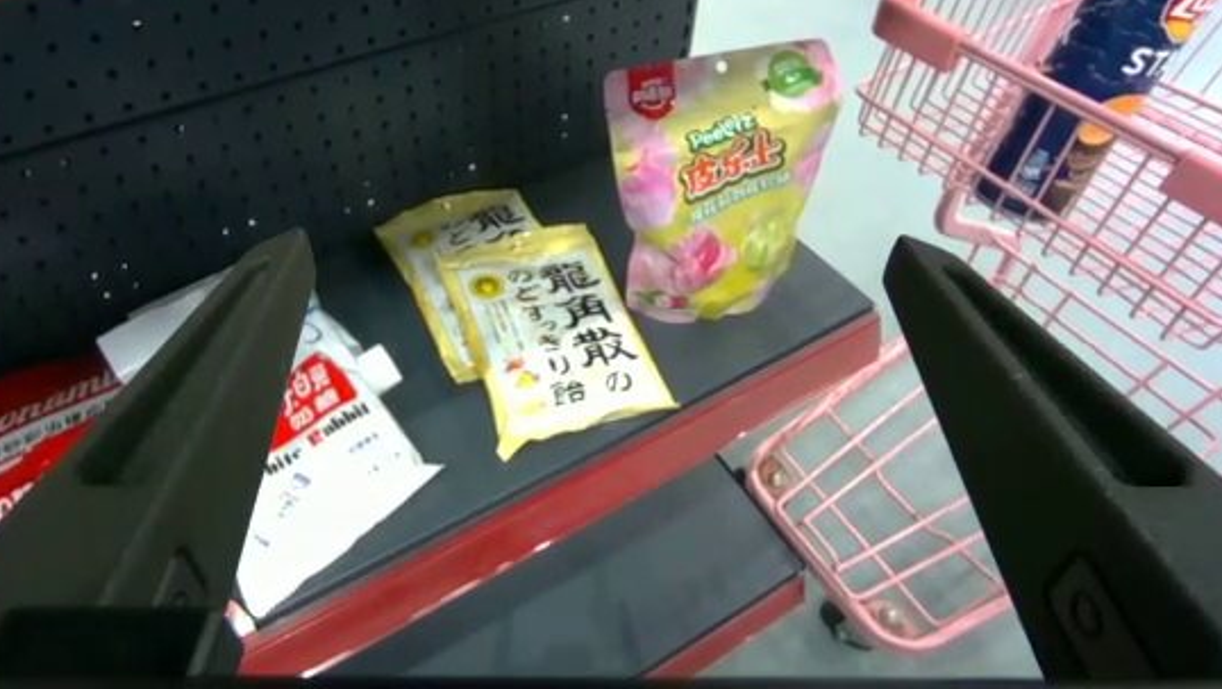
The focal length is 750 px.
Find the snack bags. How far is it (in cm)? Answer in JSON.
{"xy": [721, 178], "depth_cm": 53.0}
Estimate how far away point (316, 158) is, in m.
0.589
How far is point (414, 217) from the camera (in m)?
0.657
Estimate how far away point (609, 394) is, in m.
0.527
